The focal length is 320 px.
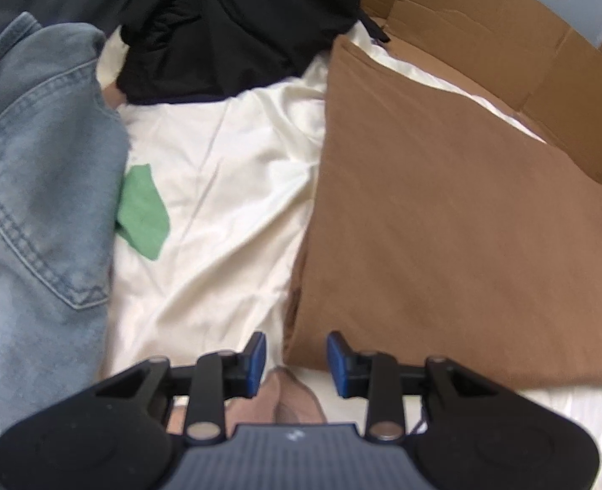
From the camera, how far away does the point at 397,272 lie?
0.634 ft

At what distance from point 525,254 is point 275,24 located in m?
0.313

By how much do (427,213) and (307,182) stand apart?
92mm

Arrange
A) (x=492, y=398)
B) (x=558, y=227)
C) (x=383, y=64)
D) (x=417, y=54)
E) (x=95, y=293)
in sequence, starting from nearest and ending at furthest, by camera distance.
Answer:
1. (x=492, y=398)
2. (x=95, y=293)
3. (x=558, y=227)
4. (x=383, y=64)
5. (x=417, y=54)

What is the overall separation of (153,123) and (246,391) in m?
0.225

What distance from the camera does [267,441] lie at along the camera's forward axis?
0.053 meters

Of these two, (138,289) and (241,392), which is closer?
(241,392)

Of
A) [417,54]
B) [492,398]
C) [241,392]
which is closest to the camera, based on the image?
[492,398]

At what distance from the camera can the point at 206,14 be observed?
23.2cm

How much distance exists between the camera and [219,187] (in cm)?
20.6

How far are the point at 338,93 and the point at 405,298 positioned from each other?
0.185m

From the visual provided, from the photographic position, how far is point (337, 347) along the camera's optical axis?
116 millimetres

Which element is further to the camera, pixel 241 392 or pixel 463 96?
pixel 463 96

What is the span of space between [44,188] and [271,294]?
15.7cm

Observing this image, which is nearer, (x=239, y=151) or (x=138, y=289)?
(x=138, y=289)

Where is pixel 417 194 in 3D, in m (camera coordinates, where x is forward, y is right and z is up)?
(0.224, 0.090, 0.040)

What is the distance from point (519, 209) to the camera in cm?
24.8

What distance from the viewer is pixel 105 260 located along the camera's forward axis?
0.537ft

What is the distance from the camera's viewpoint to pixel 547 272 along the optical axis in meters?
0.222

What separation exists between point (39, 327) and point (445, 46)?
63.8 centimetres

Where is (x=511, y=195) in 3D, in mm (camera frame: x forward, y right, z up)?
(253, 208, 53)

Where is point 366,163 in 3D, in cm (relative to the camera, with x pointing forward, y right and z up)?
(22.7, 5.0, 6.2)

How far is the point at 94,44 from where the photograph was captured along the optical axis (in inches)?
6.67
